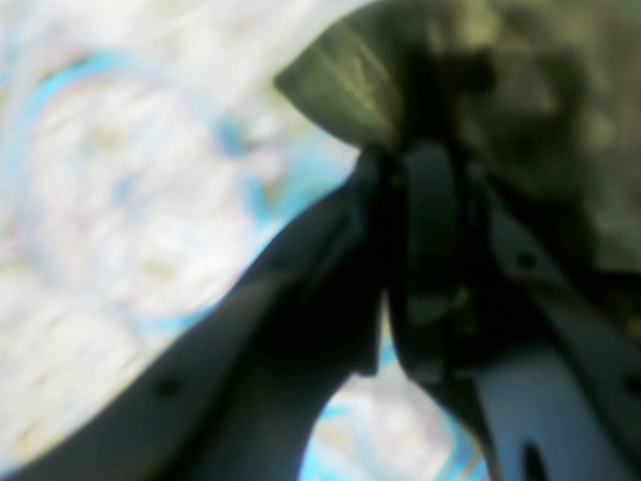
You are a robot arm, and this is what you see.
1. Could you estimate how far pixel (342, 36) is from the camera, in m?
About 0.131m from the camera.
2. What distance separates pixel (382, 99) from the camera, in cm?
Looks like 12.7cm.
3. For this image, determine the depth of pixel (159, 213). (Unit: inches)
Maybe 7.0in.
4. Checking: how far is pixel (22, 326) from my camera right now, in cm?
21.5cm from the camera.
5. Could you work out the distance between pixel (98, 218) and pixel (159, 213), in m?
~0.023m
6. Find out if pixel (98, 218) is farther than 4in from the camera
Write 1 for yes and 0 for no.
1
